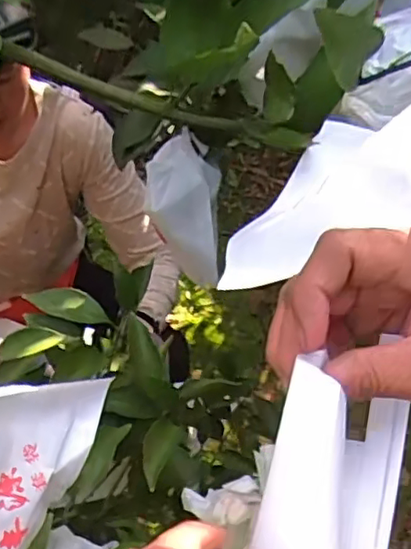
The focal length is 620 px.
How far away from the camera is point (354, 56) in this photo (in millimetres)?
337

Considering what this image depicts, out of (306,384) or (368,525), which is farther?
(368,525)

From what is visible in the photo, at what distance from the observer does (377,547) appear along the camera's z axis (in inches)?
10.21

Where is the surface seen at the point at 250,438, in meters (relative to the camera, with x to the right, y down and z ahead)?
(0.049, 0.181, 0.666)

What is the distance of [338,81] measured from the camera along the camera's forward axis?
34.2 cm

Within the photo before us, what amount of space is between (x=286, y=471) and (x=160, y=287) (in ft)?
2.550

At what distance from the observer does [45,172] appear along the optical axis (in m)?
0.967

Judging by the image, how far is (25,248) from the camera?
100.0cm

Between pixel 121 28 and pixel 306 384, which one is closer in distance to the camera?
pixel 306 384

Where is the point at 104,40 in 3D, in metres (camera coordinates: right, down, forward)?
(-0.080, -0.179, 0.518)

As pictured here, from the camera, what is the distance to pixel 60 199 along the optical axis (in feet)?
3.247

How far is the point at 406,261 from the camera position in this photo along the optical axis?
0.239 meters

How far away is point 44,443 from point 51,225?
0.785 meters

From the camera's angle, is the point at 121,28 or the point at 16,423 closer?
the point at 16,423

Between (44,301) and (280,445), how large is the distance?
317 mm

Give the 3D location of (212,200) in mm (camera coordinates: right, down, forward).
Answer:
(5, -64, 586)

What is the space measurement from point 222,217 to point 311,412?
1.559 m

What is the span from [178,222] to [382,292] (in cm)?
35.7

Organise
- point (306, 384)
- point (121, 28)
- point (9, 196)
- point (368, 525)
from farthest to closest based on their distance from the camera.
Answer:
1. point (9, 196)
2. point (121, 28)
3. point (368, 525)
4. point (306, 384)

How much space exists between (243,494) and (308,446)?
9.84 inches

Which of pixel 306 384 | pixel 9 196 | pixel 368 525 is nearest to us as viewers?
pixel 306 384

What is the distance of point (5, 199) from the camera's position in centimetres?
92.9

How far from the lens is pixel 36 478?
0.808 feet
